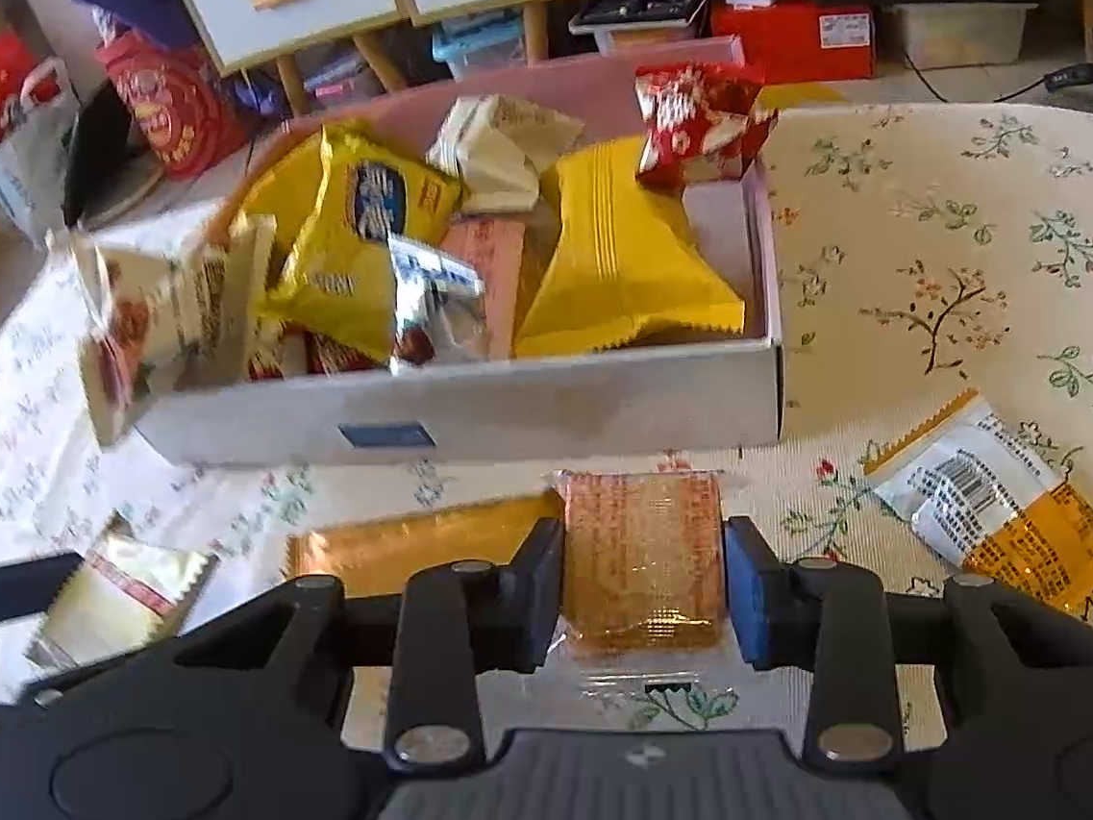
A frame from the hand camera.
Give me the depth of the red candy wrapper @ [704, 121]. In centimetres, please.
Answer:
~22.4 cm
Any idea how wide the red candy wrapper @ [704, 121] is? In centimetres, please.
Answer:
~4.3 cm
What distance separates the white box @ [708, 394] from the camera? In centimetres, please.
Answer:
~19.8 cm
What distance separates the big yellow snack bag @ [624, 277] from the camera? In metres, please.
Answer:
~0.220 m
